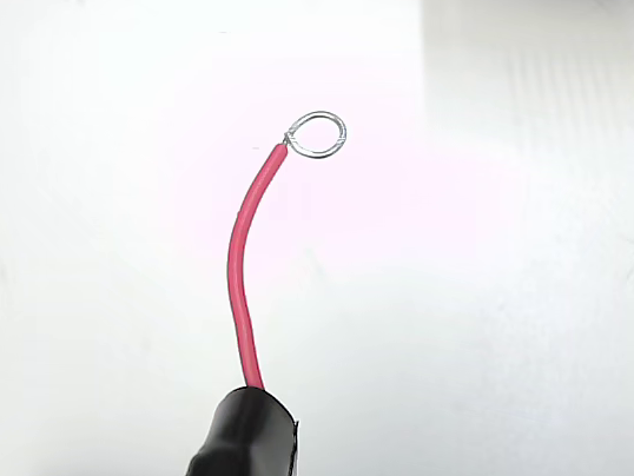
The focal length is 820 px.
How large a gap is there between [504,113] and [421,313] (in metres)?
0.081

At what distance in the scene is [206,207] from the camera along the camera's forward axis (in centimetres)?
26.9

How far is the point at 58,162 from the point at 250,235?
0.269 ft

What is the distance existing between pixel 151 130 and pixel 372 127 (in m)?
0.079

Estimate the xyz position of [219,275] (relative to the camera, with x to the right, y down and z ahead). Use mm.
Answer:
(-31, 12, 257)

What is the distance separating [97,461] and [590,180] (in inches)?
7.24

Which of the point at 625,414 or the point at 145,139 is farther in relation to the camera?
the point at 145,139

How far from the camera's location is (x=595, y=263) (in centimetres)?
24.6

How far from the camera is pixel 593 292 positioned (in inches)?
9.51

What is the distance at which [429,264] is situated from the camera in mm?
252

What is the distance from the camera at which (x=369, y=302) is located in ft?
0.812

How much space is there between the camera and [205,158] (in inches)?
10.93

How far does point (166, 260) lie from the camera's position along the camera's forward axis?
26.1cm

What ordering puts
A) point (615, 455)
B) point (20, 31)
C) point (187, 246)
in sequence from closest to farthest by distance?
point (615, 455) → point (187, 246) → point (20, 31)

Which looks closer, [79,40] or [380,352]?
[380,352]

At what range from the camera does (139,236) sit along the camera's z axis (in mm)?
266

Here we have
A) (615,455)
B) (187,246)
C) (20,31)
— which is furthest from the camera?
(20,31)

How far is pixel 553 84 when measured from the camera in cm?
27.9

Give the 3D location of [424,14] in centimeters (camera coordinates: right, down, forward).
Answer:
(4.1, -8.6, 29.9)

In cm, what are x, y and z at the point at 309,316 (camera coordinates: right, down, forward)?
(-0.2, 2.4, 24.8)

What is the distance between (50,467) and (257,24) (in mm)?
181

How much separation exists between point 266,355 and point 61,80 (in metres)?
0.144
